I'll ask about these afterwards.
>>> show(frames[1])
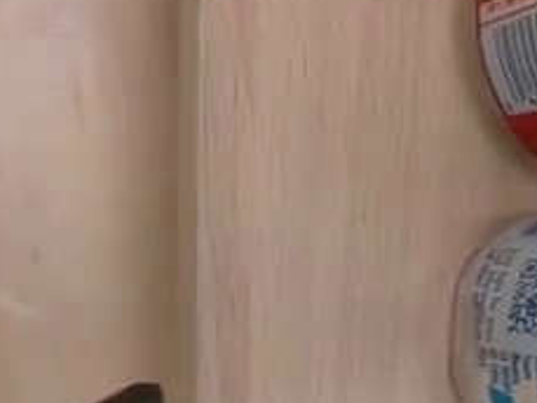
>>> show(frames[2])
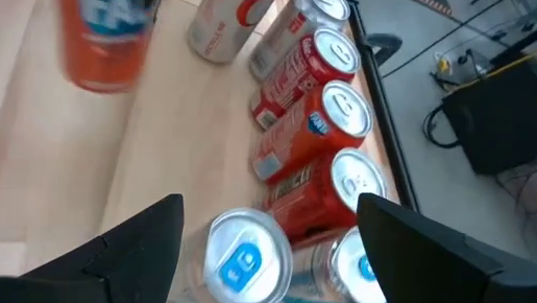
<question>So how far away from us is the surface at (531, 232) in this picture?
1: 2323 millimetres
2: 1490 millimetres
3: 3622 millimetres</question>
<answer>1: 2323 millimetres</answer>
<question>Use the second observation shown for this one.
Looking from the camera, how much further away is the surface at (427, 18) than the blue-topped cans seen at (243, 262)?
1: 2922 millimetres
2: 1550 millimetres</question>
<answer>1: 2922 millimetres</answer>
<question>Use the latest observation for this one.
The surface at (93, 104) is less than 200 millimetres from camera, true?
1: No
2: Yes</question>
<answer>1: No</answer>
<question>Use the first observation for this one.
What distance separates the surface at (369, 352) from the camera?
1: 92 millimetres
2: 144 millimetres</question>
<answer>2: 144 millimetres</answer>
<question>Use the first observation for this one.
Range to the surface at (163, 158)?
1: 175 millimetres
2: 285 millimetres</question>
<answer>1: 175 millimetres</answer>
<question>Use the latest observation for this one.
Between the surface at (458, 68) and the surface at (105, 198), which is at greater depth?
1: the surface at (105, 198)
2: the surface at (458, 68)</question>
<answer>2: the surface at (458, 68)</answer>
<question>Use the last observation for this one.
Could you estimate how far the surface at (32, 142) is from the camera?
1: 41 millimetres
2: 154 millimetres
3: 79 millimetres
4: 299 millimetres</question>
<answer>4: 299 millimetres</answer>
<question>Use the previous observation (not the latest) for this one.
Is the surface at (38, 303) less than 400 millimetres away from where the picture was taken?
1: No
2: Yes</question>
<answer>2: Yes</answer>
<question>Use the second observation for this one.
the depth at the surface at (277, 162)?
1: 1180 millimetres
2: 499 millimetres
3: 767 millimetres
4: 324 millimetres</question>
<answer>4: 324 millimetres</answer>
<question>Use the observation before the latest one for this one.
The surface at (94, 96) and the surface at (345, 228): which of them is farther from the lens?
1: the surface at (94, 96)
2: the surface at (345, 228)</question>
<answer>1: the surface at (94, 96)</answer>
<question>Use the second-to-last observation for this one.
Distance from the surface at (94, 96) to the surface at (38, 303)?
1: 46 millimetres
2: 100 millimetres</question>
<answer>1: 46 millimetres</answer>
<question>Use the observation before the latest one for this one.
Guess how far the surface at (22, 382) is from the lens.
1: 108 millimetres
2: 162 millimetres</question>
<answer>2: 162 millimetres</answer>
